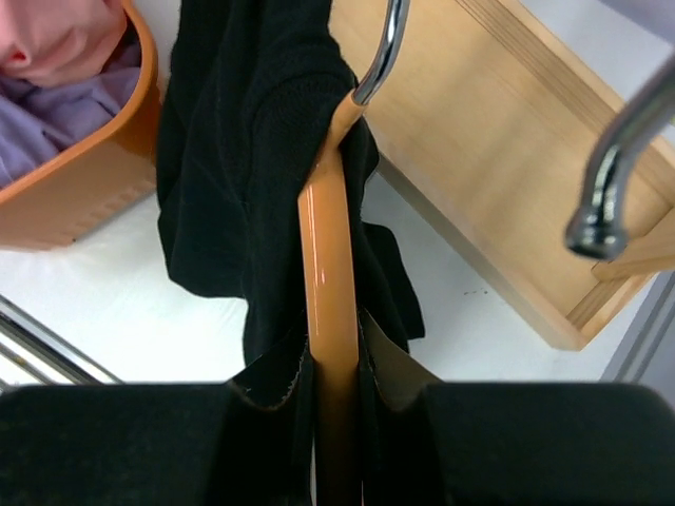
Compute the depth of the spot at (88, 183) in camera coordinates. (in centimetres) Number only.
35.4
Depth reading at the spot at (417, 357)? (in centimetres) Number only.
46.0
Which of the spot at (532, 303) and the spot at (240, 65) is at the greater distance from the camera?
spot at (532, 303)
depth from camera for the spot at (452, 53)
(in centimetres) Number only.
49.8
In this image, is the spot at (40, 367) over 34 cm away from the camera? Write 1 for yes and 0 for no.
1
